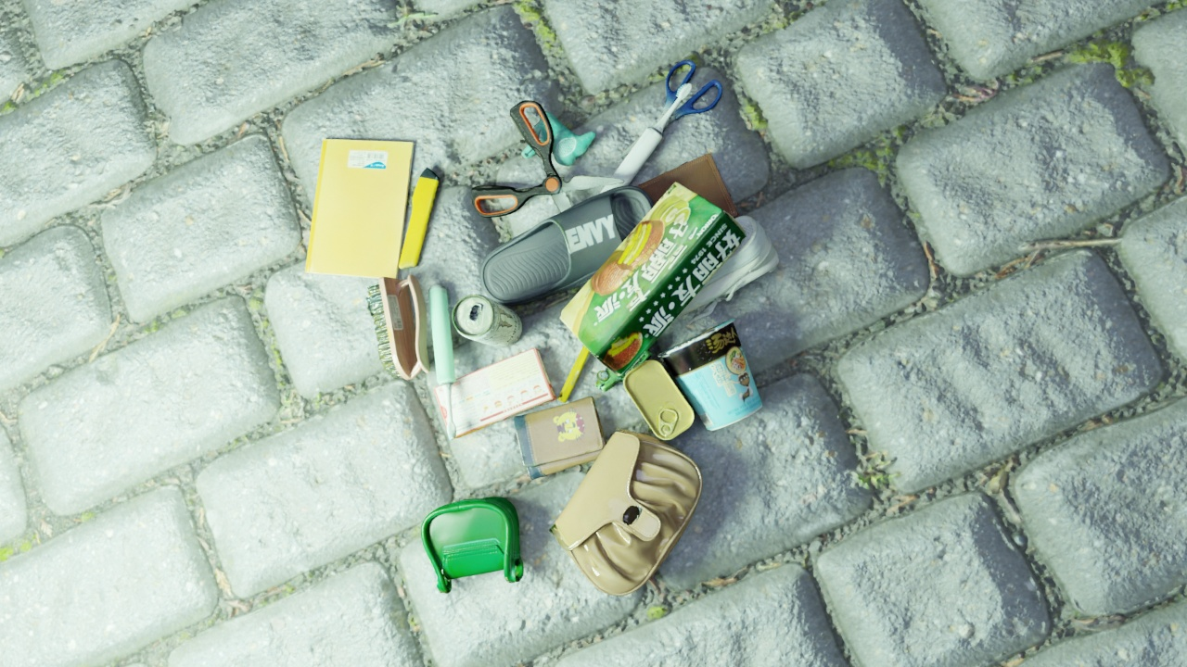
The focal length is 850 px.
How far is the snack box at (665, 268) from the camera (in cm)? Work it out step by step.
Edges: (713, 203), (590, 351)
Actual size across the view: about 24.4 cm
Size in the image = sqrt((713 - 590)^2 + (351 - 203)^2) = 192 px
Depth = focal length * actual size / size in the image = 850 * 24.4 / 192 = 108.0 cm
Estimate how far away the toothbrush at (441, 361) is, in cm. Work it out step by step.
Edges: (438, 284), (450, 438)
Actual size across the view: about 21.5 cm
Size in the image = sqrt((450 - 438)^2 + (438 - 284)^2) = 154 px
Depth = focal length * actual size / size in the image = 850 * 21.5 / 154 = 118.7 cm
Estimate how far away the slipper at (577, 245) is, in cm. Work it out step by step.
Edges: (485, 290), (652, 203)
Actual size across the view: about 25.1 cm
Size in the image = sqrt((652 - 485)^2 + (290 - 203)^2) = 188 px
Depth = focal length * actual size / size in the image = 850 * 25.1 / 188 = 113.5 cm
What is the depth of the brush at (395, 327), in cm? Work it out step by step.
Edges: (386, 278), (410, 379)
Actual size across the view: about 14.7 cm
Size in the image = sqrt((410 - 386)^2 + (379 - 278)^2) = 104 px
Depth = focal length * actual size / size in the image = 850 * 14.7 / 104 = 120.1 cm
